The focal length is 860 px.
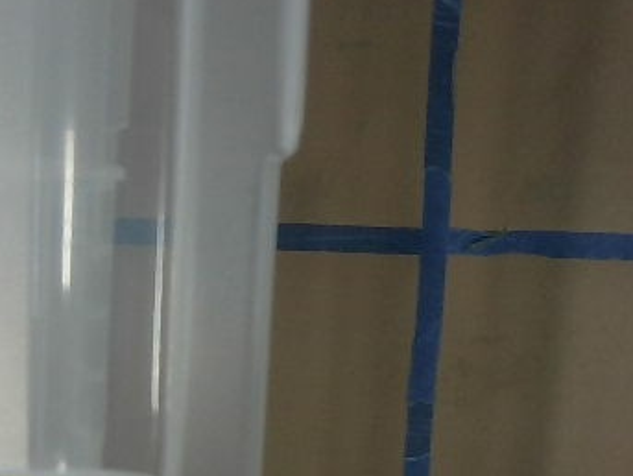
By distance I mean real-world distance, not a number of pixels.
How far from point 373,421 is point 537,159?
0.376 ft

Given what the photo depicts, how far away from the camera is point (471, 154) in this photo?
307 mm

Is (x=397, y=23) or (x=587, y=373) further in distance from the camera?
(x=587, y=373)

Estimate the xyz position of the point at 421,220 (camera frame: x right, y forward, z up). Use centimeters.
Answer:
(3.8, 31.0, 0.6)

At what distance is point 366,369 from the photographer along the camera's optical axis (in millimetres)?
318

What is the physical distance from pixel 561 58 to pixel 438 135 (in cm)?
5.1

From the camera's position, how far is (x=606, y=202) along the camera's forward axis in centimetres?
31.1

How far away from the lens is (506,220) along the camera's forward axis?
0.311m

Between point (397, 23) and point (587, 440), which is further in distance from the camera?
point (587, 440)

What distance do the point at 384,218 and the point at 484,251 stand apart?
3.9 cm

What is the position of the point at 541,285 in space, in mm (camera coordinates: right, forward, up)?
(83, 315, -17)

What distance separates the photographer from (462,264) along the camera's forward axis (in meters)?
0.313

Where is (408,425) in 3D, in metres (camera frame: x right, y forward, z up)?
(0.035, 0.322, -0.071)

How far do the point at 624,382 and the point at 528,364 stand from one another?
38 mm

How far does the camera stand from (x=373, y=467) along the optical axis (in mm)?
325

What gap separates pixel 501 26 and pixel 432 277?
0.091 m

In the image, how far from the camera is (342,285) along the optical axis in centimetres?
31.3

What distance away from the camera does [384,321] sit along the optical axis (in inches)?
12.43

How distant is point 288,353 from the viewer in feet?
1.039

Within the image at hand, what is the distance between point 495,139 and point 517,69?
0.025 m

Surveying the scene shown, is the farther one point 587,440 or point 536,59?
point 587,440
